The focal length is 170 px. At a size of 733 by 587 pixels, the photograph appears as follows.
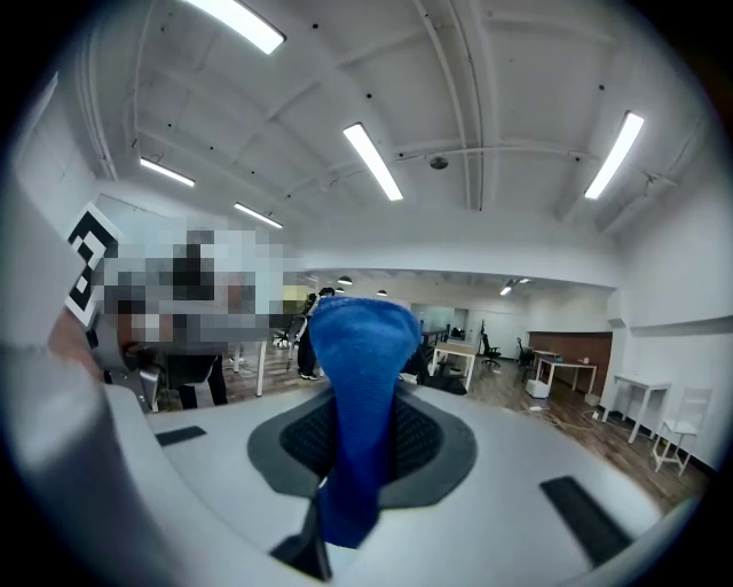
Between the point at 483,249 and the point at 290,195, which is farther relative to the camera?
the point at 290,195

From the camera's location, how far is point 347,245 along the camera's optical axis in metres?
4.266

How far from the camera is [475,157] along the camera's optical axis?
189.1cm

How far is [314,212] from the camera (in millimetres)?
4576

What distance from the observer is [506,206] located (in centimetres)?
256.7

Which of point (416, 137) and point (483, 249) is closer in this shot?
point (416, 137)

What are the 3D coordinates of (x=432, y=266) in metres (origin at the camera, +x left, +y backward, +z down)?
(-1.214, -3.165, -0.527)

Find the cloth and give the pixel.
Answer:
(355, 380)

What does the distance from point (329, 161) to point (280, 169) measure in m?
1.178

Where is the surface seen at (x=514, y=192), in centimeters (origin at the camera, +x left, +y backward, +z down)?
(-251.4, -217.9, -176.0)

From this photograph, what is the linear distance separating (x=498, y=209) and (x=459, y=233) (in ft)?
3.130

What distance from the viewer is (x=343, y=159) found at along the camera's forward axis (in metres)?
2.692

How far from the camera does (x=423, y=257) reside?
329.2 cm

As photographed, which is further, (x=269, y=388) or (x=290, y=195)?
(x=290, y=195)

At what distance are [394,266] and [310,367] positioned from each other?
251.6 cm

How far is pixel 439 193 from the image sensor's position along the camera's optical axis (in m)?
2.956

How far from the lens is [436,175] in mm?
2569

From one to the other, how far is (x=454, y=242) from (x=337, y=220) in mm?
3107
